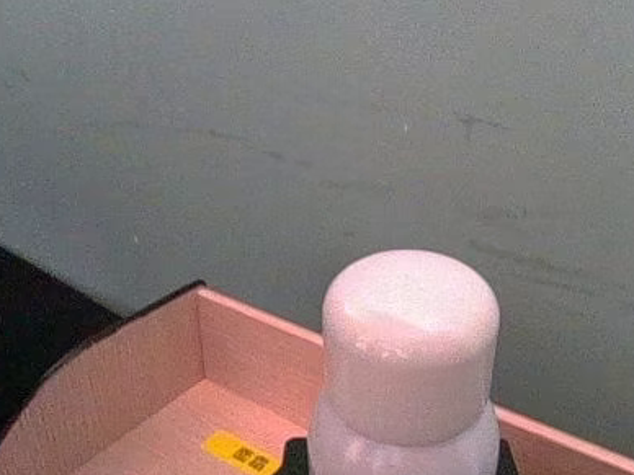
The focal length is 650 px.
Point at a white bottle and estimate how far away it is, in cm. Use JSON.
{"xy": [406, 425], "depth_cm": 11.7}
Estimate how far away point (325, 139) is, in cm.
34.1
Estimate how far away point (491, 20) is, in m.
0.263
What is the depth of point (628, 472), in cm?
21.8
